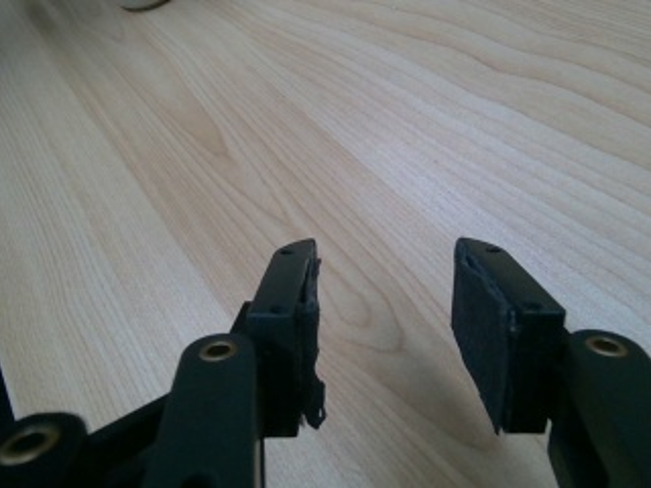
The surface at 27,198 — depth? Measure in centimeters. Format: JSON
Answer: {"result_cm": 22.7}
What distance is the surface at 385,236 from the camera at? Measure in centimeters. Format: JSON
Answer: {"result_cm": 15.7}
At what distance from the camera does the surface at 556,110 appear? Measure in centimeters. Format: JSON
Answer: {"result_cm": 16.2}
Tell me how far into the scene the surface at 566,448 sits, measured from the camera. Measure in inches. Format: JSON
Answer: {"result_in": 2.6}
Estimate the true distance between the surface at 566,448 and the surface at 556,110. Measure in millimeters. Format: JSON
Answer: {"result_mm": 137}
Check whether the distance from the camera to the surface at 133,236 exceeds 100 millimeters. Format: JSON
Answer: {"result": true}
